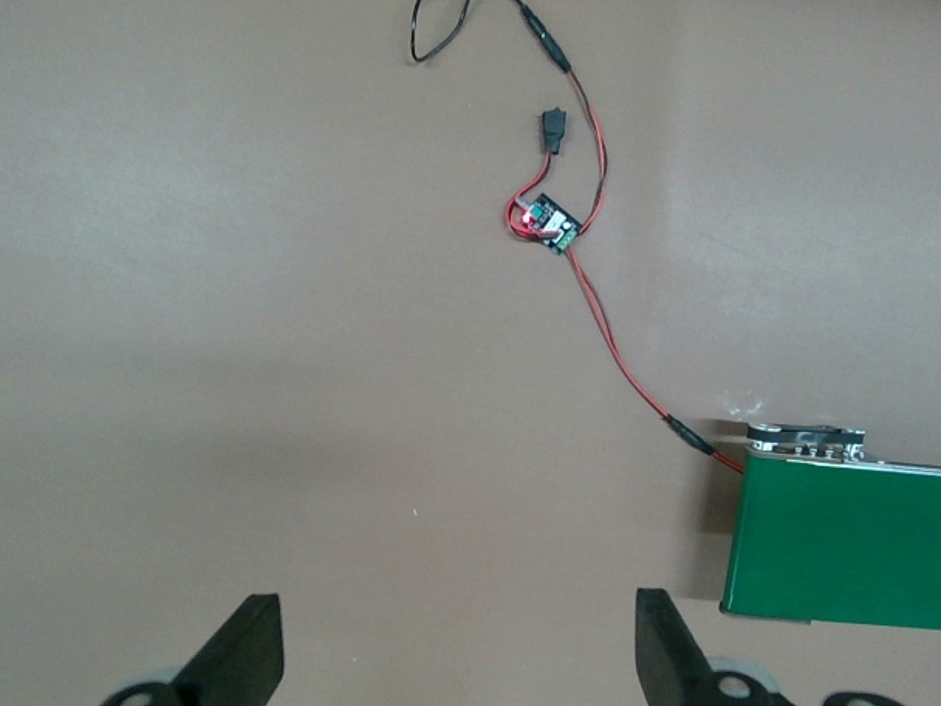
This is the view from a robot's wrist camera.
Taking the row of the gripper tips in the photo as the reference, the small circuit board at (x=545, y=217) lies above it.
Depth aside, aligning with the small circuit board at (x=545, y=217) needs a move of 5.1 centimeters right and 17.5 centimeters up.
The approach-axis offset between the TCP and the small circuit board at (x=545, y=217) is 40.3 centimeters.
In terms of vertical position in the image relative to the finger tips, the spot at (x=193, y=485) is further up.
